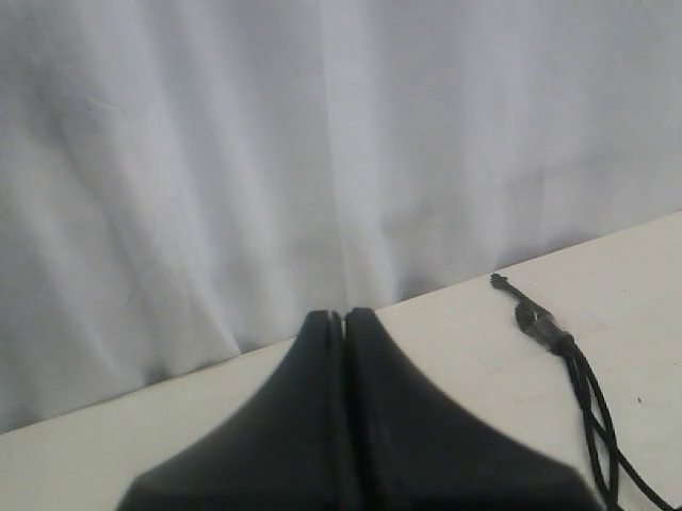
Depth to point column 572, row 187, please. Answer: About 63.7 cm.
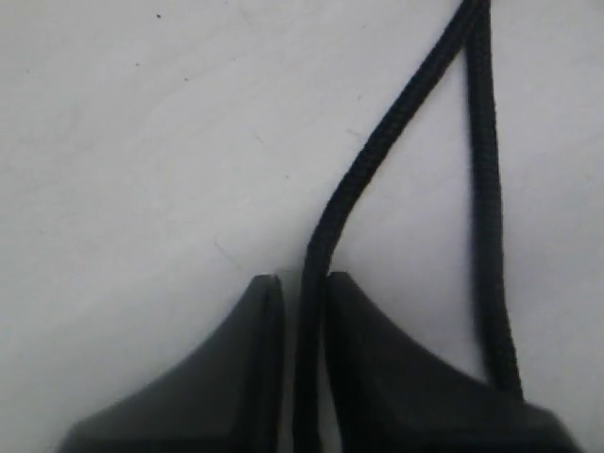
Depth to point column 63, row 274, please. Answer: About 14.4 cm.
